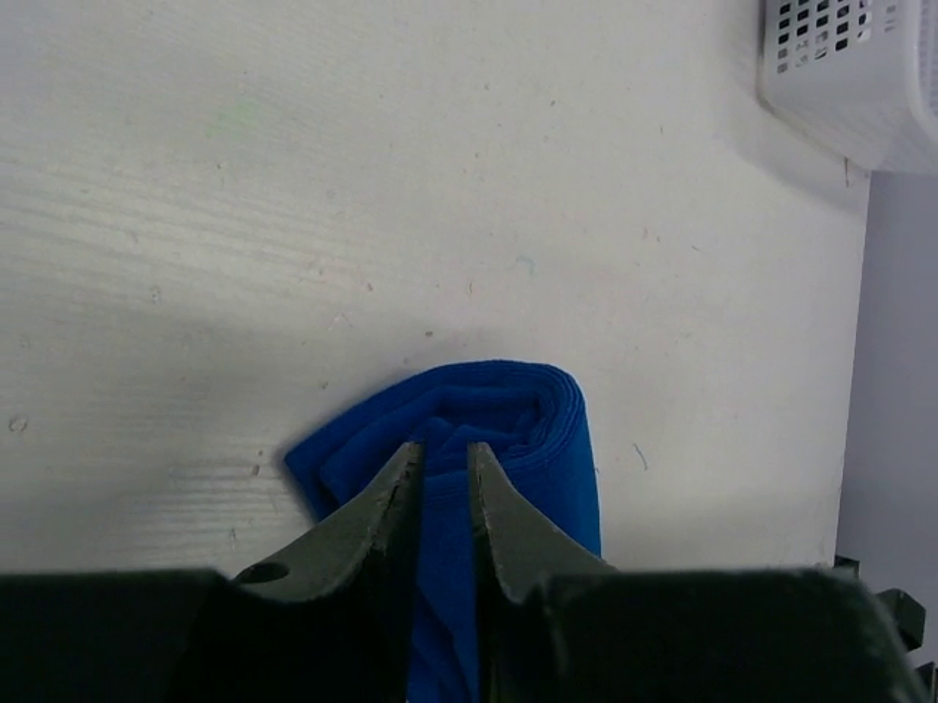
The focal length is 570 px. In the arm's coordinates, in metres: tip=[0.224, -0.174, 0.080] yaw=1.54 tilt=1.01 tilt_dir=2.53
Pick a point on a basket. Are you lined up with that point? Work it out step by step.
Basket: pixel (850, 73)
Spot straight below the gripper: (318, 416)
Error right in the image ≈ 0.340 m
Error up in the image ≈ 0.199 m
Image right, in the arm's axes = (cos(yaw), sin(yaw)) = (cos(1.54), sin(1.54)) = (0.031, 1.000)
Image up, in the arm's axes = (-sin(yaw), cos(yaw)) = (-1.000, 0.031)
Move = error right * image right + error up * image up = 0.340 * (0.031, 1.000) + 0.199 * (-1.000, 0.031) = (-0.188, 0.346) m
Target = tip + move = (0.224, -0.174) + (-0.188, 0.346) = (0.036, 0.172) m
Length of the move = sqrt((-0.188)^2 + 0.346^2) = 0.394 m
Lined up (within 0.02 m)? 0.394 >= 0.02, so no
